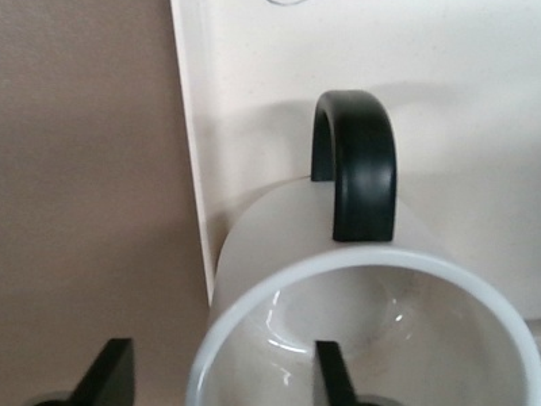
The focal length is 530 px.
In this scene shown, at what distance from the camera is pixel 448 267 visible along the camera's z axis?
0.127 meters

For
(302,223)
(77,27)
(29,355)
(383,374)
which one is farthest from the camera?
(29,355)

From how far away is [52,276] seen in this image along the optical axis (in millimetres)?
223

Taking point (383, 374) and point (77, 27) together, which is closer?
point (77, 27)

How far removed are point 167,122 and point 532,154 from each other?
0.145 metres

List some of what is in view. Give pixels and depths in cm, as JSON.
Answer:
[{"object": "black loop handle", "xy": [364, 180], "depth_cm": 13.3}]

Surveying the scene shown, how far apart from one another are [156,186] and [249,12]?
77 mm

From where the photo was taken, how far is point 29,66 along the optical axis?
0.639 feet

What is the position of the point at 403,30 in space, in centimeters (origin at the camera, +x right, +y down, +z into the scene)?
(4.9, -6.4, 19.3)

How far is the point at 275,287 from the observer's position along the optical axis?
0.425 ft

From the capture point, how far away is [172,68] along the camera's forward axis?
0.645 feet

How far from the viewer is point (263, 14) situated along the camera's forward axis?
189 mm

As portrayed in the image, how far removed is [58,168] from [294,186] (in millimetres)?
95

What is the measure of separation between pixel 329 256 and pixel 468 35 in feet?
0.381

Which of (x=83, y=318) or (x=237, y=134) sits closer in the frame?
(x=237, y=134)

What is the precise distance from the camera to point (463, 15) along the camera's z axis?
0.628 ft

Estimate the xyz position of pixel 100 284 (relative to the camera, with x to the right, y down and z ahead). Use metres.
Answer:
(-0.073, 0.035, 0.224)

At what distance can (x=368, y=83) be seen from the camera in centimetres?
19.8
